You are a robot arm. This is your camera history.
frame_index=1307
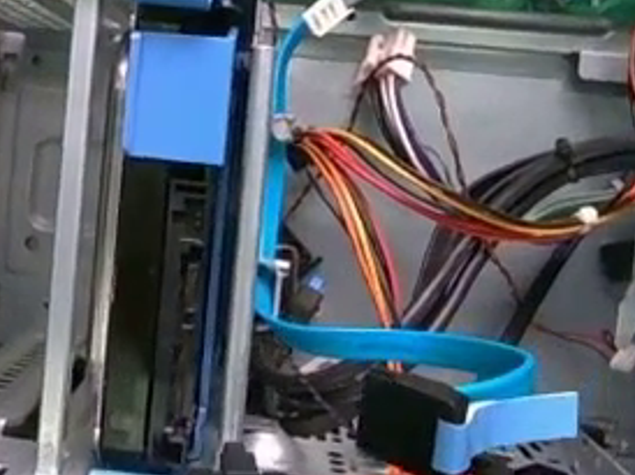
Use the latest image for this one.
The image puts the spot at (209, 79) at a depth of 188 mm.
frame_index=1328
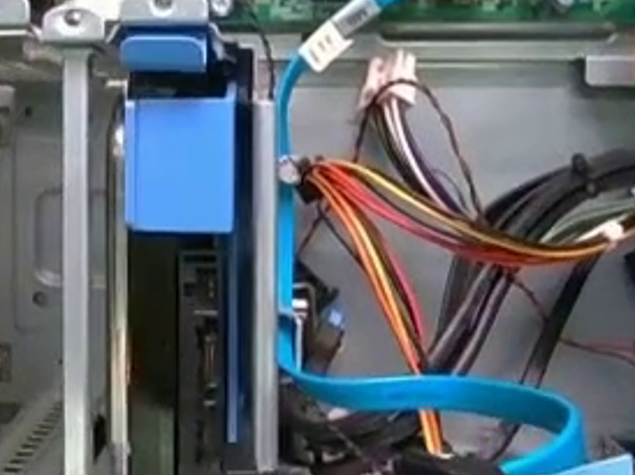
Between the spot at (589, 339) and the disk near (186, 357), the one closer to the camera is the disk near (186, 357).
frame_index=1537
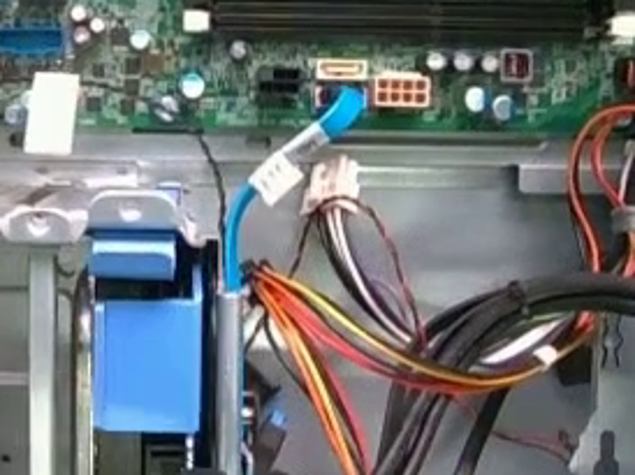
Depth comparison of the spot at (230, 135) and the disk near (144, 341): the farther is the spot at (230, 135).
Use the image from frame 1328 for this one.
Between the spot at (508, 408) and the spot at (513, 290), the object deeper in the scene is the spot at (513, 290).
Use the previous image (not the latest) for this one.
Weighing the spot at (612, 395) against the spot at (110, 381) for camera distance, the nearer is the spot at (110, 381).
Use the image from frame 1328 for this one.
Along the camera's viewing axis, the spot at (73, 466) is 187 mm out.
